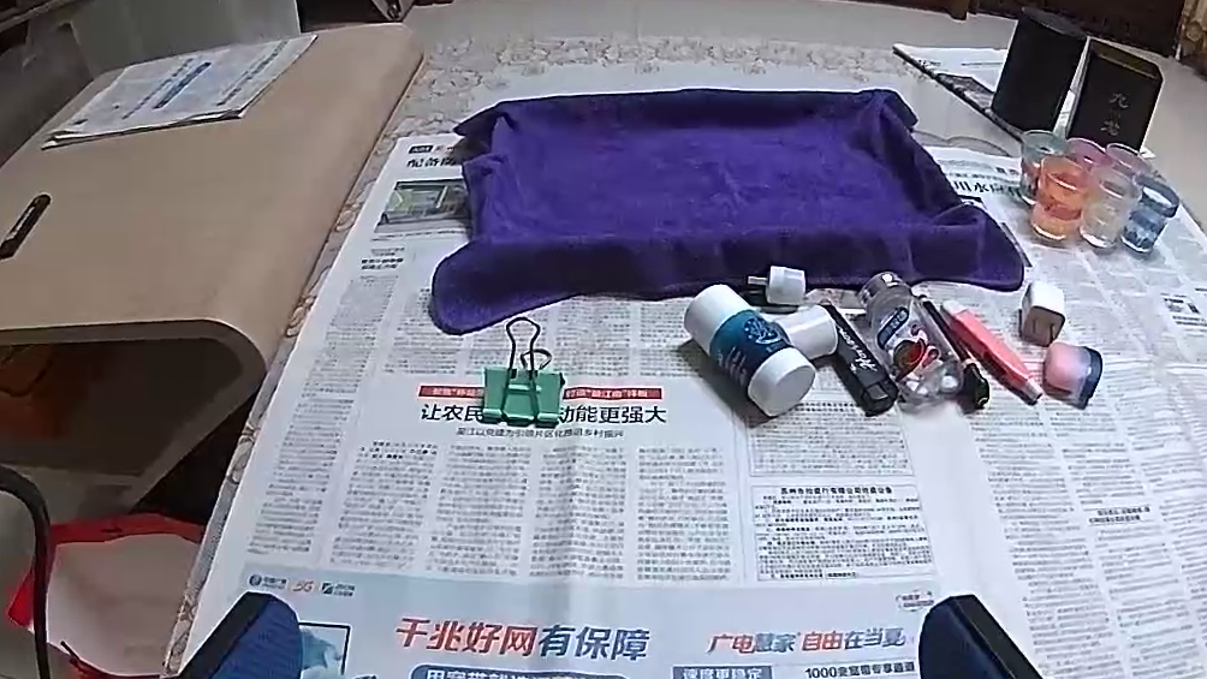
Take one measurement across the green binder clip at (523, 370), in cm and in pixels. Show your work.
Physical size ≈ 4.1 cm
Opposite edges: (485, 369), (559, 372)
Size in pixels = √((559 − 485)² + (372 − 369)²) = 74 px
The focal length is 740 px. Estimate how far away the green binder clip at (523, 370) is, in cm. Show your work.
Depth = focal length × physical size / size in pixels = 740 × 4.1 / 74 = 41.0 cm
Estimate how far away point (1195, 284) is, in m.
0.467
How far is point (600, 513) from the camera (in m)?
0.344
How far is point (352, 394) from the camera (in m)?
0.396
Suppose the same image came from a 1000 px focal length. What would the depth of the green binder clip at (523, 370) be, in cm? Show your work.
Depth = focal length × physical size / size in pixels = 1000 × 4.1 / 74 = 55.4 cm
